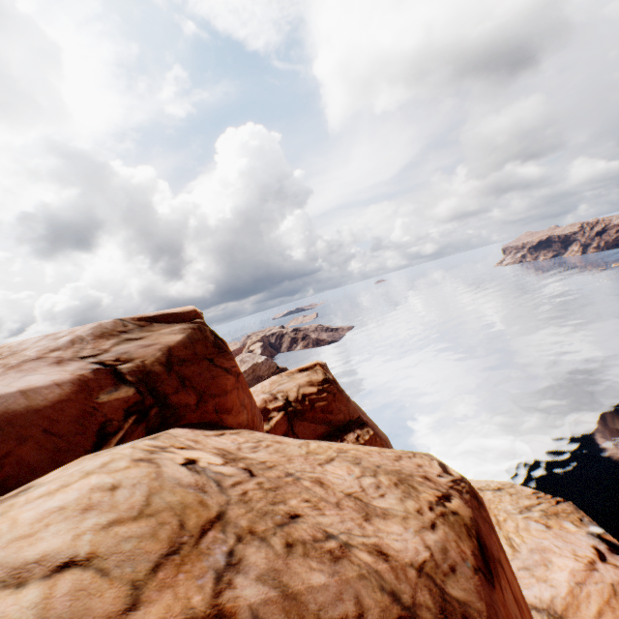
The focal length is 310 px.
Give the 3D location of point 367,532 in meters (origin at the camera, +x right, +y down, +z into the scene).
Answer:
(0.90, 3.49, 4.85)

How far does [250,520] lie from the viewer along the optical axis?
4312mm

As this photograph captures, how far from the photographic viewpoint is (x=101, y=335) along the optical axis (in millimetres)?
10195

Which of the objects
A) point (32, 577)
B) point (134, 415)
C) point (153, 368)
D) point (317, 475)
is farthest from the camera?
point (153, 368)

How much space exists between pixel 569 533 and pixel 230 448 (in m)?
14.0

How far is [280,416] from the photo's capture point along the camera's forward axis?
923 inches

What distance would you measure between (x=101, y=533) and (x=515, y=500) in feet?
55.1

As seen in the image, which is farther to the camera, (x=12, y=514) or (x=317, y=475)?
(x=317, y=475)

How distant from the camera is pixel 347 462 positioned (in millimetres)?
7398

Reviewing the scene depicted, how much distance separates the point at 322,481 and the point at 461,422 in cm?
4979

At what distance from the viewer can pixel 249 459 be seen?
6387mm

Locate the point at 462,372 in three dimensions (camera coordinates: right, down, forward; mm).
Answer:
(32041, 13241, 64688)

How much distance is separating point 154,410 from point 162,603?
5.83 metres

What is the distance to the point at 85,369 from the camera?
817 centimetres

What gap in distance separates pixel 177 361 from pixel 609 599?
609 inches

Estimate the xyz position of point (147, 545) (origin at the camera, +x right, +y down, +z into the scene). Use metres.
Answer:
(-1.75, 2.55, 3.34)

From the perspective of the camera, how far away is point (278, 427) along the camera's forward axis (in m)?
22.7

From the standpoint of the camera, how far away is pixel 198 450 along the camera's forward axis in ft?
20.5

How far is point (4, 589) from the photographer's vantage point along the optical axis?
2.53m

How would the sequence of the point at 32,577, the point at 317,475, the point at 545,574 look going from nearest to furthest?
the point at 32,577 < the point at 317,475 < the point at 545,574

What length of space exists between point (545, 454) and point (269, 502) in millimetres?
45123

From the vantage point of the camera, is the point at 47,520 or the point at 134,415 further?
the point at 134,415

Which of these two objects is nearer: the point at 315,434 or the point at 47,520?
the point at 47,520
